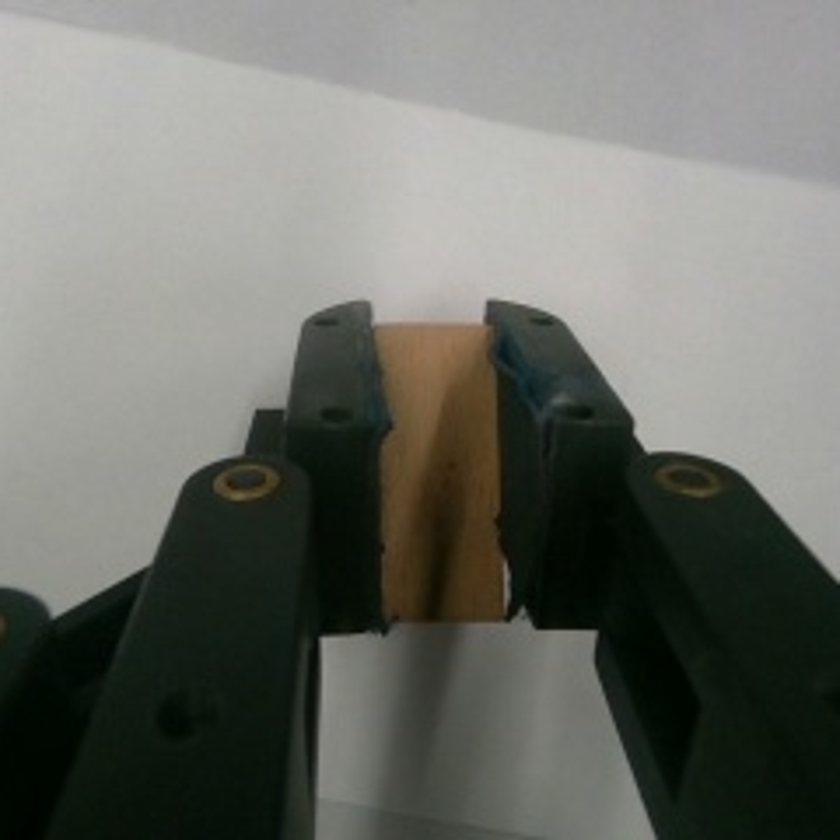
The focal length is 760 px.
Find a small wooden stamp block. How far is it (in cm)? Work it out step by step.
Position in the image: (439, 474)
Edge pixels: (437, 322), (445, 619)
Apparent size = sqrt((445 - 437)^2 + (619 - 322)^2) = 297 px
Actual size: about 3.9 cm
Depth = focal length * actual size / apparent size = 760 * 3.9 / 297 = 10.0 cm
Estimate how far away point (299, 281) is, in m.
0.12
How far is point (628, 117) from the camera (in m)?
0.12
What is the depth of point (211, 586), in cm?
6.2
